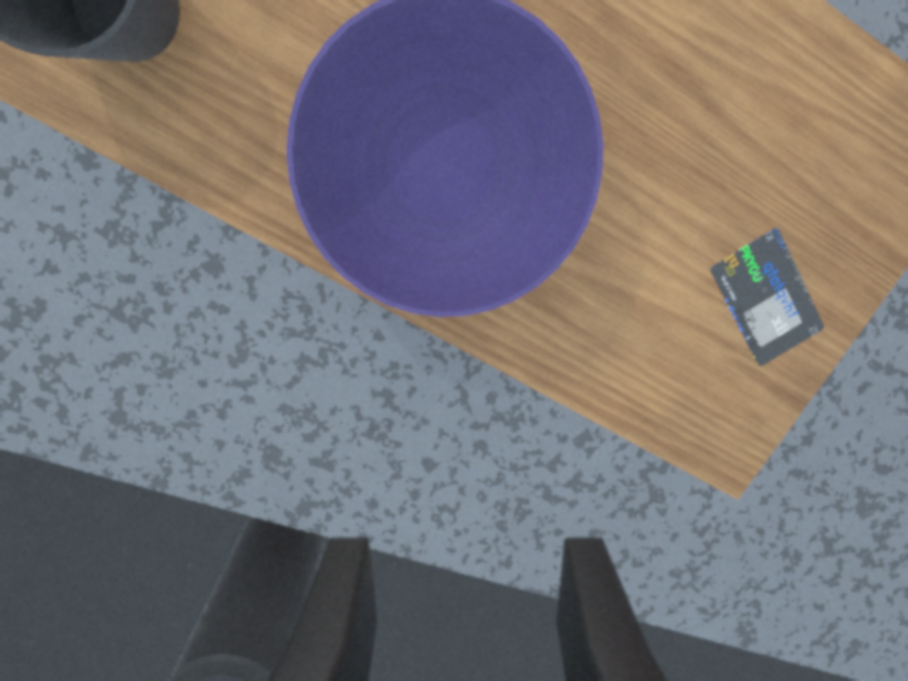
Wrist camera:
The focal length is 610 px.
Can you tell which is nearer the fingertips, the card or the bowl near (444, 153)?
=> the bowl
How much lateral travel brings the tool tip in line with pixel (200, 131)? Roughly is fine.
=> left: 164 mm
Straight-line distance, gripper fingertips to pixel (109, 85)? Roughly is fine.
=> roughly 399 mm
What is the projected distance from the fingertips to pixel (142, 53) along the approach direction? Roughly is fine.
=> roughly 313 mm
